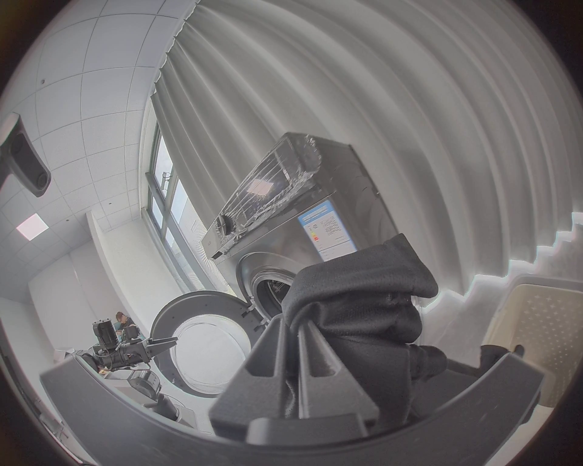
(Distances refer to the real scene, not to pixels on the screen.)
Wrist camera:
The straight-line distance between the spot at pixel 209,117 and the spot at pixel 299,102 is 26 inches.
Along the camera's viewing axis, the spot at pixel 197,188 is 44 inches out.
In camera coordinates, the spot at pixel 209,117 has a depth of 32 inches.
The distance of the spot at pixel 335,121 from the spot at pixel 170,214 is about 118 inches.
